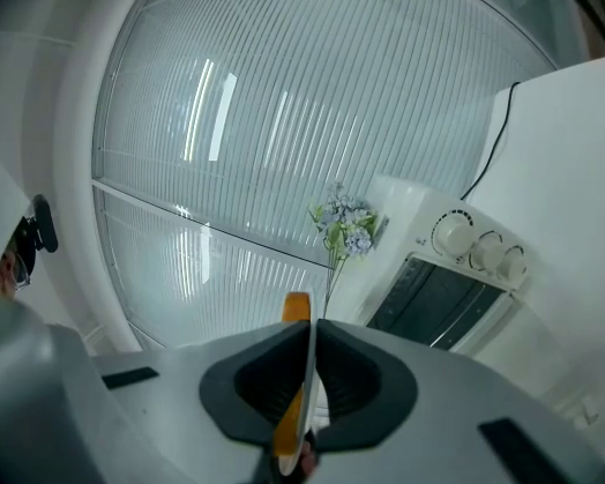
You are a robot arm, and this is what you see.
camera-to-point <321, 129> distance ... 39 centimetres
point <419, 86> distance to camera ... 29 centimetres
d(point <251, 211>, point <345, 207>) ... 32 centimetres
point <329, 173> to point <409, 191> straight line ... 28 centimetres
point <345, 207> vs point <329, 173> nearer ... point <345, 207>
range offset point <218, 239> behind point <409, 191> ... 38 centimetres
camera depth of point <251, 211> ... 51 centimetres
